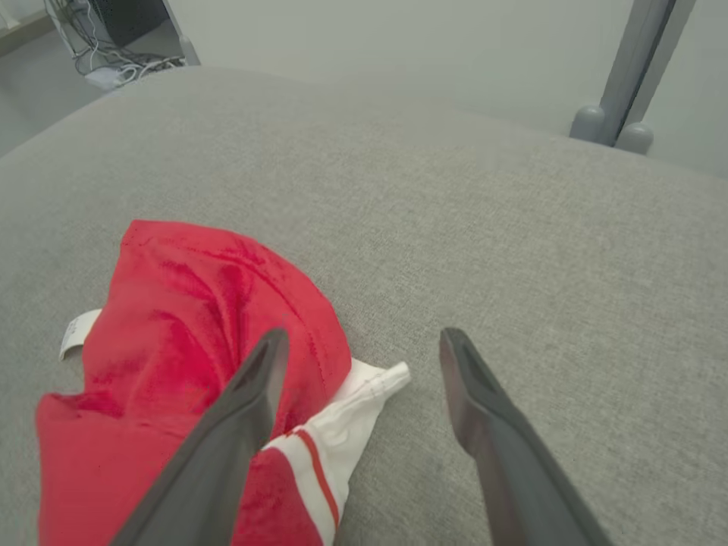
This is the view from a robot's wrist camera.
In this photo, does the surface at (317, 327) lie less than 3.2 inches from the point the shot was taken from?
Answer: no
In this photo, does the surface at (592, 350) lie less than 3 inches from the point the shot was taken from?
Answer: no
In this photo, does the surface at (12, 210) lie less than 5.3 inches from the point the shot was taken from?
Answer: no
In this photo, does the surface at (145, 258) lie less than 4 inches from the point the shot was taken from?
Answer: no
In this photo, does the surface at (17, 95) lie less than 40 inches from the point the shot was taken from?
Answer: no
